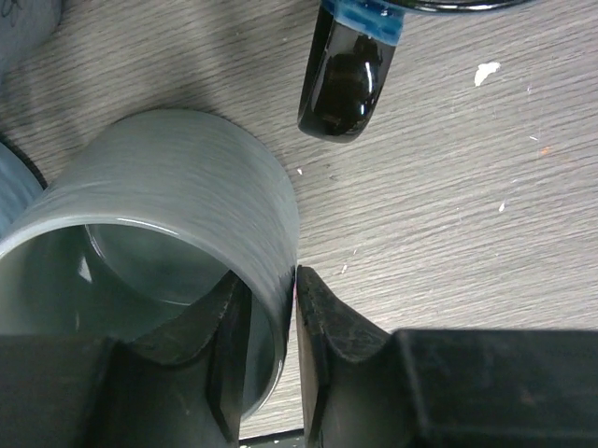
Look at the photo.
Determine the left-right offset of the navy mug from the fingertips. 1.9 cm right
